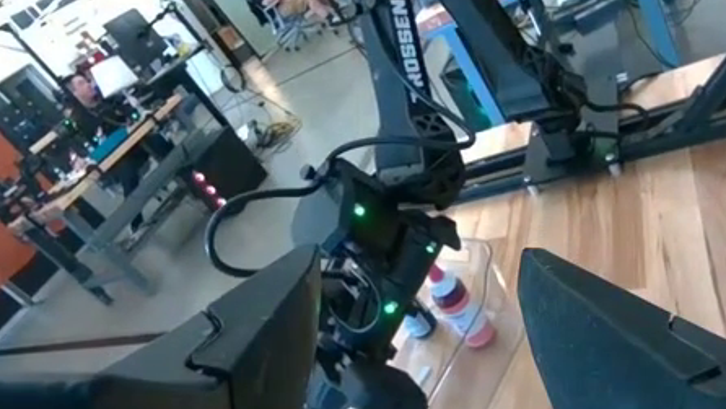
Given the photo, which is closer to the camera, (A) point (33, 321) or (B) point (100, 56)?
(B) point (100, 56)

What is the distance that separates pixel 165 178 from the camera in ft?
11.88

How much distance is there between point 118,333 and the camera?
323.2 centimetres

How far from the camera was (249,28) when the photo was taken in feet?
16.19

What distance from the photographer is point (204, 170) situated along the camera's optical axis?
374.2 centimetres

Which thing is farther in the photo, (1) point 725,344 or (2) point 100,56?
(2) point 100,56

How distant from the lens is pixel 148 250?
4079 millimetres

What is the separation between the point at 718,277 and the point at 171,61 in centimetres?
409.6

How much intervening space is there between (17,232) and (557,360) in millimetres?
4023

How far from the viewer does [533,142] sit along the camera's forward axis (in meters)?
0.77

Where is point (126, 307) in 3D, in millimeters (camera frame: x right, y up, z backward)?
(-1523, -657, -3464)

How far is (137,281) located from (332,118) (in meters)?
1.75

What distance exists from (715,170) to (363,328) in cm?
45.2

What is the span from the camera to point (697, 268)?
50.0 cm

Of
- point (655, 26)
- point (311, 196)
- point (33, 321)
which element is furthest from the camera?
point (33, 321)

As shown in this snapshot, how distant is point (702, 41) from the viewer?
1.82 meters

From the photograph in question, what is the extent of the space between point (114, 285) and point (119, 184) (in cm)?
86.1

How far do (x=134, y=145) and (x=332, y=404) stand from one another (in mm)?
3415

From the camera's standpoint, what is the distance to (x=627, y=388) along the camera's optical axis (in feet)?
0.23

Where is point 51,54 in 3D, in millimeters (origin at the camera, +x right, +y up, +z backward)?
(-2318, 1116, -3926)

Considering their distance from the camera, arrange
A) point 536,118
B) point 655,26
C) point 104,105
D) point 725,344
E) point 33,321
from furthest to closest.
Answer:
point 33,321 → point 104,105 → point 655,26 → point 536,118 → point 725,344

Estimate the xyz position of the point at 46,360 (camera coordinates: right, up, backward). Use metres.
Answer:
(-2.071, -1.020, -3.541)
